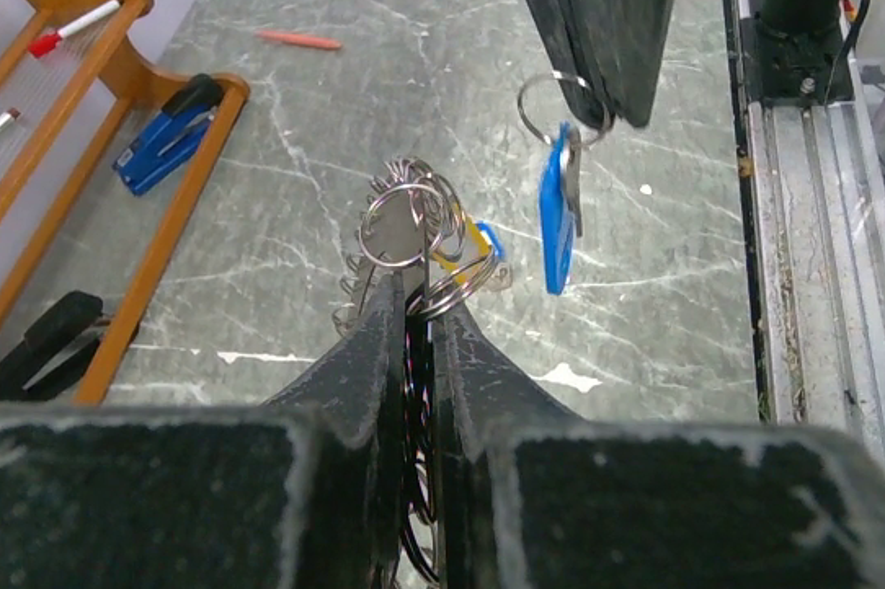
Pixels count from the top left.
- the blue stapler end-to-end length: 0.151 meters.
- the blue stapler width (real): 0.053 meters.
- est. distance the orange pencil at (293, 38) to the blue stapler at (168, 139): 0.206 meters.
- distance from camera to the blue stapler: 0.704 meters.
